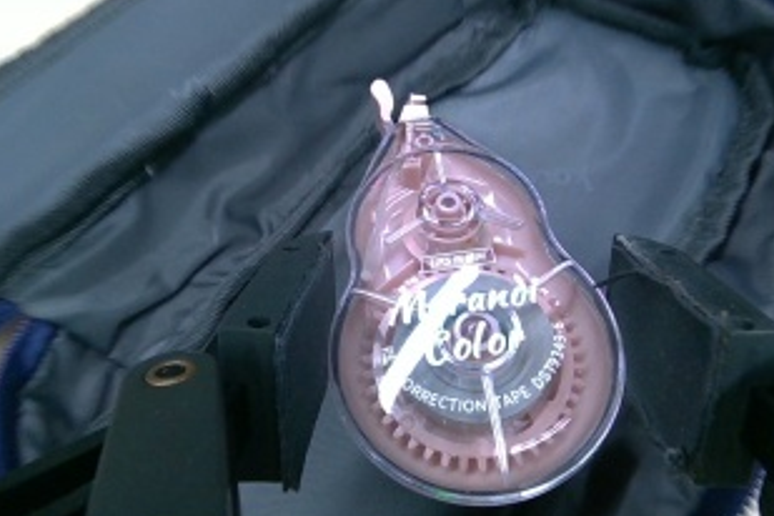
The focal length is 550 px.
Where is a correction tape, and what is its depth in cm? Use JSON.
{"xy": [479, 366], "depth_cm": 8.4}
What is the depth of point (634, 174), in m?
0.161
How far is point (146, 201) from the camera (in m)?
0.132
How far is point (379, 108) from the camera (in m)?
0.167
